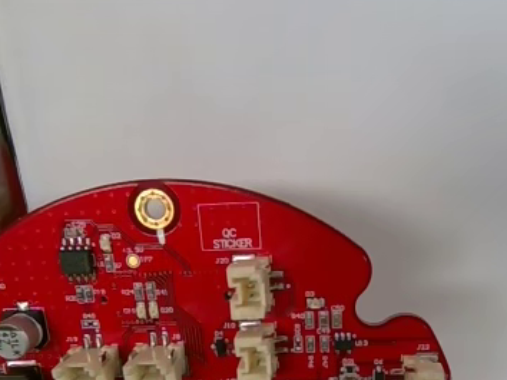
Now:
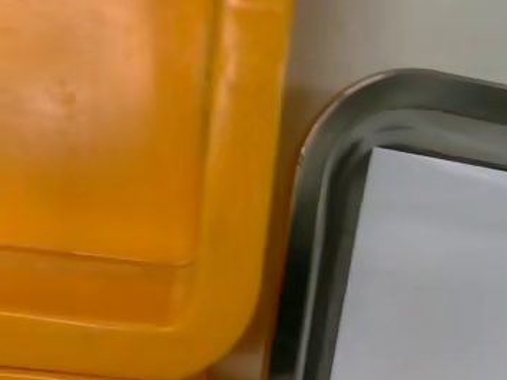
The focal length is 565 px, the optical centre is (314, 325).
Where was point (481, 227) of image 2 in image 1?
out of view
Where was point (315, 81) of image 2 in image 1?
out of view
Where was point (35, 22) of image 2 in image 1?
out of view
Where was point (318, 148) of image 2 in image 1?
out of view
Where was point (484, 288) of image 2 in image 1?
out of view
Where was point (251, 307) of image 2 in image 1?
out of view
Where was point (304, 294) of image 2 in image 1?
out of view
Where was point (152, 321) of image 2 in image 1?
out of view
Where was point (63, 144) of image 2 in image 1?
out of view
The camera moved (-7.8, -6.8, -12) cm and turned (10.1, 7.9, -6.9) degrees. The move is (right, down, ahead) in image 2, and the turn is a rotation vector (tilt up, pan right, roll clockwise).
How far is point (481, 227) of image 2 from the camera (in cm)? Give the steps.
Same point in image 1: out of view, so can't triangulate
Estimated depth ≈ 21.6 cm
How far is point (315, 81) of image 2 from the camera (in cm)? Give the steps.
Same point in image 1: out of view, so can't triangulate
Estimated depth ≈ 19.7 cm
